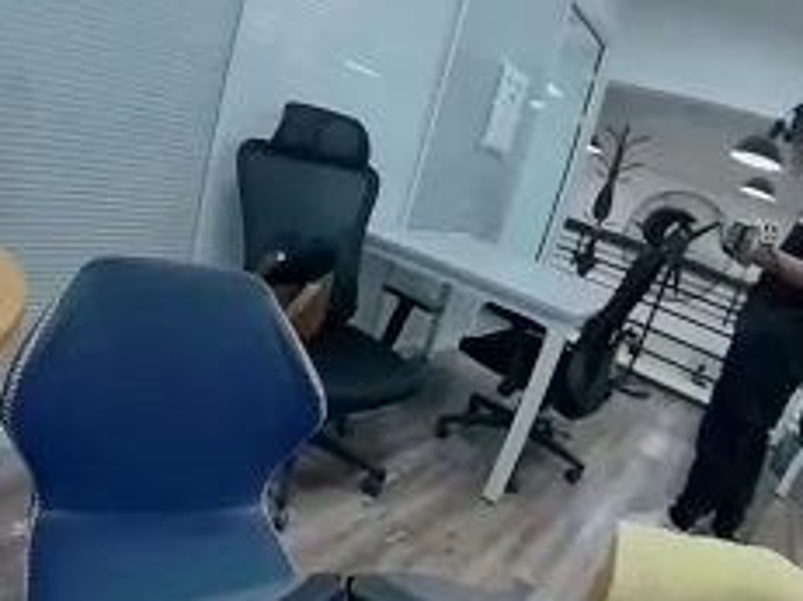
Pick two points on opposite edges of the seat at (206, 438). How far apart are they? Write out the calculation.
Actual size ≈ 42.5 cm
Opposite edges: (22, 456), (316, 428)
Size in the image = √((316 − 22)² + (456 − 428)²) = 295 px
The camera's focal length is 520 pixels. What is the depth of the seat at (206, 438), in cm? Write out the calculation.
Distance = focal length × actual size ÷ size in the image = 520 × 42.5 ÷ 295 = 74.9 cm
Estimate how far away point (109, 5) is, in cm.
109.8
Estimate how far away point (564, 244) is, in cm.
379.9
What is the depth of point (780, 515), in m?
2.03
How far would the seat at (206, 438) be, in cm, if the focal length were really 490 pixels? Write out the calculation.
Distance = focal length × actual size ÷ size in the image = 490 × 42.5 ÷ 295 = 70.6 cm
